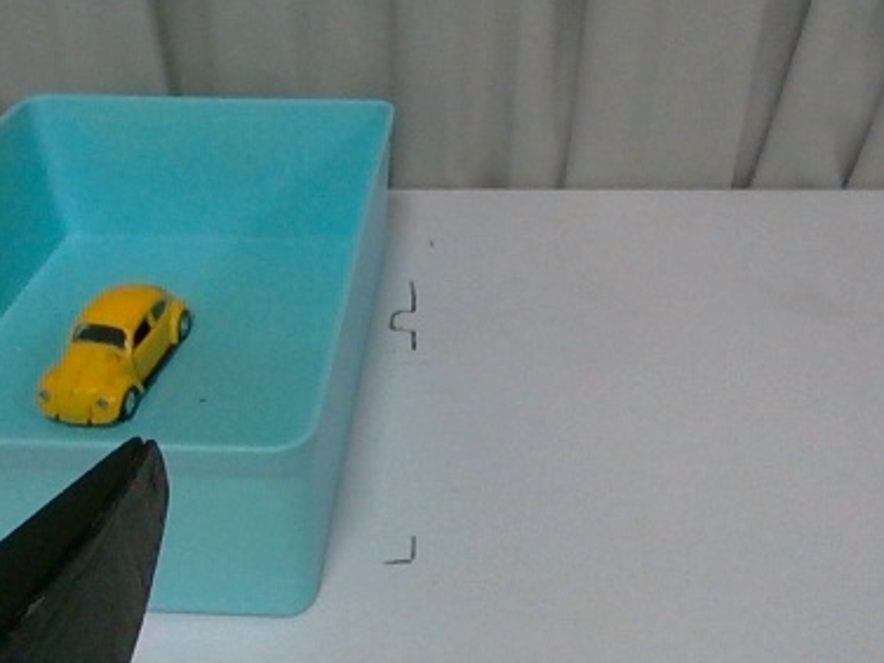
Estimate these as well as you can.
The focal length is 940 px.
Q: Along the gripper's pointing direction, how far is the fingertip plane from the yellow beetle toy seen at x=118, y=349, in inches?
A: 11.8 inches
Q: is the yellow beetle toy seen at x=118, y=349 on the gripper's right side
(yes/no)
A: No
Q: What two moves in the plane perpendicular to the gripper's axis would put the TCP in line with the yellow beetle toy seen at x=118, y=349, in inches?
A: Left: 6.7 inches, then down: 8.1 inches
